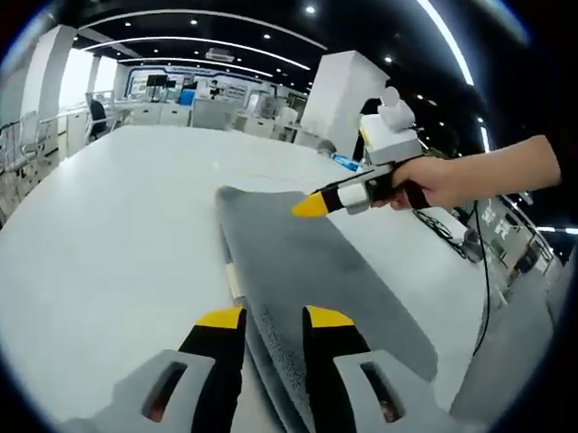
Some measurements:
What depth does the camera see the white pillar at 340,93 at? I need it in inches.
about 112.1 in
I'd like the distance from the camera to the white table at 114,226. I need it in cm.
about 17.2 cm
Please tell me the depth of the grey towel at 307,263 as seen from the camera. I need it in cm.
about 20.8 cm
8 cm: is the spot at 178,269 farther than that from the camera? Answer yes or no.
yes
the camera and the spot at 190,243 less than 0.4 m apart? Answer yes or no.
yes
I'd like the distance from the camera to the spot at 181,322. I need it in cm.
about 12.5 cm
